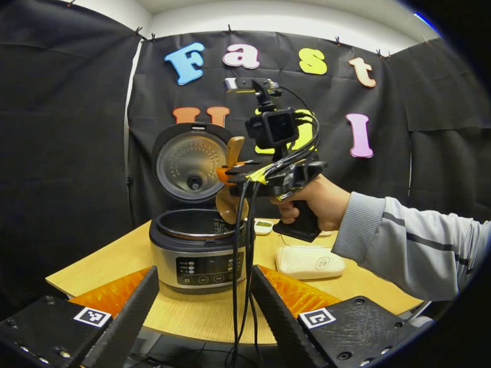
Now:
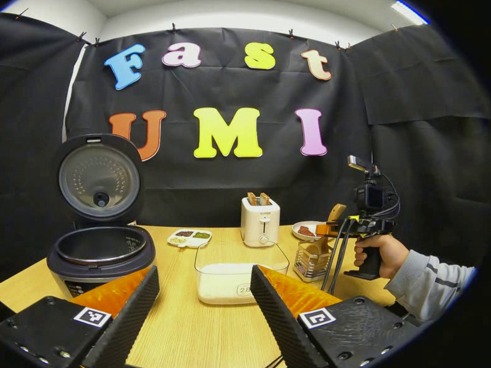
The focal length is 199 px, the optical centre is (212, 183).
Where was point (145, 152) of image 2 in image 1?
hidden
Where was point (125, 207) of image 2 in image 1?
[214, 192]
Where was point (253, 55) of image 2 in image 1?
[307, 60]
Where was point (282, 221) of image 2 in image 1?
hidden
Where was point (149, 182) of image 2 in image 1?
hidden
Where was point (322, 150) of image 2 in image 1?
[369, 153]
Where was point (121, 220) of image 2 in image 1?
[208, 203]
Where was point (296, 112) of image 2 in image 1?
[346, 116]
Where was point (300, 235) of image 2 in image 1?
hidden
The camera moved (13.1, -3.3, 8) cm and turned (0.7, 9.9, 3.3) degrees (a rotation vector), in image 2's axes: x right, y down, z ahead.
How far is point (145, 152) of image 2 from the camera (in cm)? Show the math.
Same point in image 1: hidden, so can't triangulate
Depth by eye ~ 94.5 cm
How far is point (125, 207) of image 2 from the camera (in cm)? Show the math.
Same point in image 1: (214, 192)
Lens distortion: too large to triangulate
Depth by eye ~ 44.6 cm
